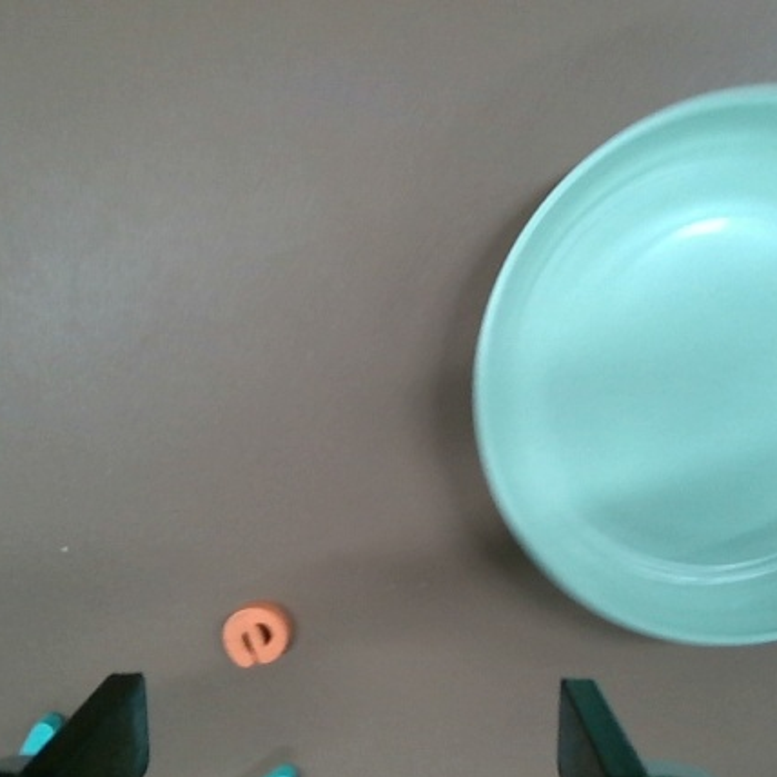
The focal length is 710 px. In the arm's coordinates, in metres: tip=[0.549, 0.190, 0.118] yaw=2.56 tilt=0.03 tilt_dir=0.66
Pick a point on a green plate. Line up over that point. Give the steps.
Green plate: pixel (730, 363)
Going straight down, the gripper lands at: (378, 542)
Gap right in the image ≈ 0.137 m
Gap up in the image ≈ 0.072 m
Image right, in the arm's axes = (cos(yaw), sin(yaw)) = (cos(2.56), sin(2.56)) = (-0.836, 0.549)
Image up, in the arm's axes = (-sin(yaw), cos(yaw)) = (-0.549, -0.836)
Move = gap right × image right + gap up × image up = 0.137 × (-0.836, 0.549) + 0.072 × (-0.549, -0.836) = (-0.154, 0.015) m
Target = tip + move = (0.549, 0.190) + (-0.154, 0.015) = (0.395, 0.205) m
Length of the move = √((-0.154)² + 0.015²) = 0.155 m
Lined up to begin with (within 0.02 m)? 0.155 ≥ 0.02, so no
